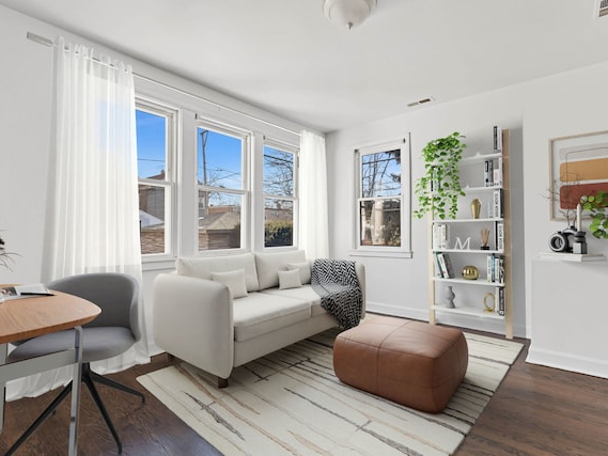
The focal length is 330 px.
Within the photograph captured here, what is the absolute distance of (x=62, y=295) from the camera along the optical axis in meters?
1.62

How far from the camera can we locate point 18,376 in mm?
1105

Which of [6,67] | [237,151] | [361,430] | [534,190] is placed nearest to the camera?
[361,430]

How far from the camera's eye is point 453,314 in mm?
3671

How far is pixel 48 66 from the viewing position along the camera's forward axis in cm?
232

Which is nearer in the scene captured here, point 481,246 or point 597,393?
point 597,393

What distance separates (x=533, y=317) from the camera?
2.67 m

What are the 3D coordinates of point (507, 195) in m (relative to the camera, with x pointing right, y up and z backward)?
(2.01, 0.32, -3.23)

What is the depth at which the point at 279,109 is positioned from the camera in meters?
3.92

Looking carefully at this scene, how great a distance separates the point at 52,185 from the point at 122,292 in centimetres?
96

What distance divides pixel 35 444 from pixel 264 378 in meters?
1.30

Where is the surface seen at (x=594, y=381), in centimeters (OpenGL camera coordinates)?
(208, -110, -233)

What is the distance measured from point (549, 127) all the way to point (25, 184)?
14.3ft

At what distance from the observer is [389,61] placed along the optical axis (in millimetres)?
2802

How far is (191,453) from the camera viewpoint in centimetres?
158

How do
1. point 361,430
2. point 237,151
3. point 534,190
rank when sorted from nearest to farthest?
1. point 361,430
2. point 534,190
3. point 237,151

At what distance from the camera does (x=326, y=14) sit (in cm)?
216

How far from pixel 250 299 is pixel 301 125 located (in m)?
2.62

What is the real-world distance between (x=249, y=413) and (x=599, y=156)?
3.51 meters

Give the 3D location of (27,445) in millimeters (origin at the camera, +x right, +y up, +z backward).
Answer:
(-1380, -1087, -1619)

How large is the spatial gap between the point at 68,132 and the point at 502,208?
378 centimetres

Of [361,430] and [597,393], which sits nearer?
[361,430]

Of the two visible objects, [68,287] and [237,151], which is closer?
[68,287]
